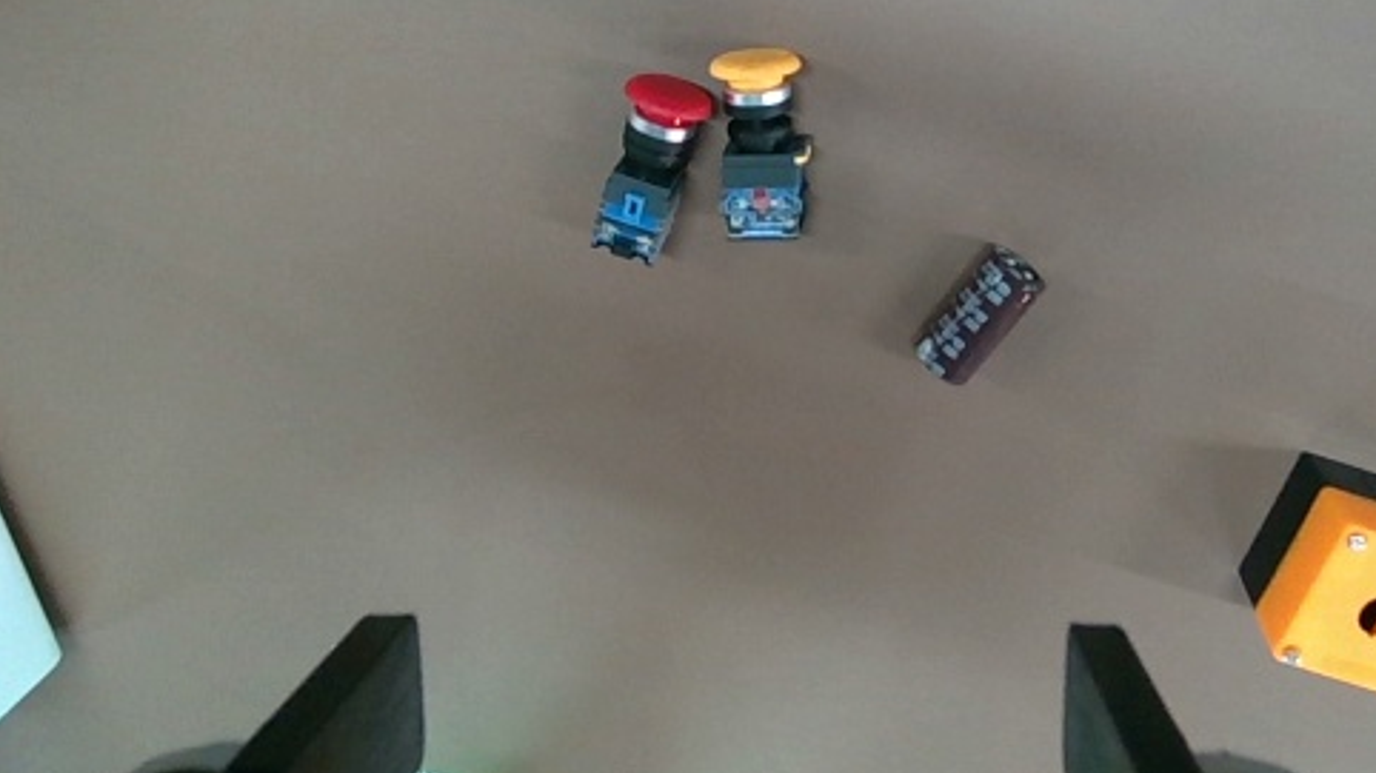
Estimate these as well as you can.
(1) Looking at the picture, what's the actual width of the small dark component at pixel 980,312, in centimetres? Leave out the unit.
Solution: 3.3
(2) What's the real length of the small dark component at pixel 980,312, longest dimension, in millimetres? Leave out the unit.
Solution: 64
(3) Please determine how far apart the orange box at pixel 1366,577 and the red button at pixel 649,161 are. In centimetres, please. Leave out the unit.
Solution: 36.2
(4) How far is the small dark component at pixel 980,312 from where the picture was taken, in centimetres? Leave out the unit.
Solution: 49.1
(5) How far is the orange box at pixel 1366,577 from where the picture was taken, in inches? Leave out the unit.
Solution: 19.0
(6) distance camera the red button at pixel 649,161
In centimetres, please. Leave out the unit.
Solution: 47.5
